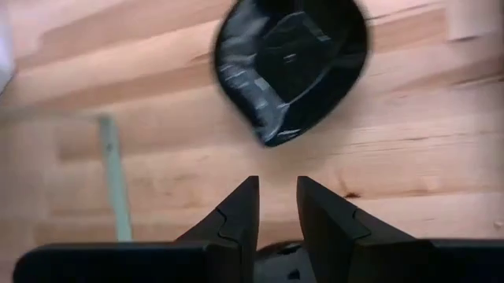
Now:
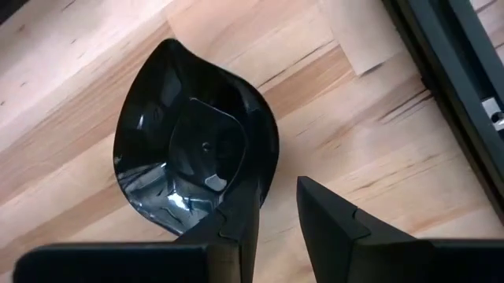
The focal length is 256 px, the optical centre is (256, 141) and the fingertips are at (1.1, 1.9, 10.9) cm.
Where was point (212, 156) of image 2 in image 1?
[292, 68]
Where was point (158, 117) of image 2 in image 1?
[263, 19]
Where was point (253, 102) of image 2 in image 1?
[350, 31]
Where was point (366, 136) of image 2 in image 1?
[434, 95]
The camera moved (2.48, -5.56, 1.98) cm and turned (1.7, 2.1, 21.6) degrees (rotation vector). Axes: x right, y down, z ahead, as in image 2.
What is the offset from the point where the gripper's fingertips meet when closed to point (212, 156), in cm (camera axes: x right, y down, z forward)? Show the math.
Match in image 1: (292, 68)
Lens distortion: small
Corrected for the turn = (292, 68) rotated by (-1.7, -2.1, -21.6) degrees = (255, 70)
Parallax in y = 70 − 156 = -86 px
Pixels from centre = 70 − 141 = -71 px
Depth = (focal length × move down − pixels from centre × move ahead) / parallax = (256 × (-5.56) − (-71) × 1.98) / (-86) = (-1423.36 − (-140.58)) / (-86) = -1282.78 / (-86) = 14.9 cm
Right of the camera = (x − centre x) × depth / focal length = (212 − 256) × 14.9 / 256 = -2.6 cm
Down from the camera = (y − centre y) × depth / focal length = (156 − 141) × 14.9 / 256 = 0.9 cm
Offset = (right, down, depth) − fingertips = (-2.6, 0.9, 14.9) − (1.1, 1.9, 10.9) = (-3.7, -1.0, 4.0) cm
Between the fingers? no
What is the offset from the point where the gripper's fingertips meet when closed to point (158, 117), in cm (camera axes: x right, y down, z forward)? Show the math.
Match in image 1: (263, 19)
Lens distortion: small
Corrected for the turn = (263, 19) rotated by (-1.7, -2.1, -21.6) degrees = (210, 35)
Parallax in y = 35 − 117 = -82 px
Pixels from centre = 35 − 141 = -106 px
Depth = (focal length × move down − pixels from centre × move ahead) / parallax = (256 × (-5.56) − (-106) × 1.98) / (-82) = (-1423.36 − (-209.88)) / (-82) = -1213.48 / (-82) = 14.8 cm
Right of the camera = (x − centre x) × depth / focal length = (158 − 256) × 14.8 / 256 = -5.7 cm
Down from the camera = (y − centre y) × depth / focal length = (117 − 141) × 14.8 / 256 = -1.4 cm
Offset = (right, down, depth) − fingertips = (-5.7, -1.4, 14.8) − (1.1, 1.9, 10.9) = (-6.8, -3.3, 3.9) cm
Between the fingers? no
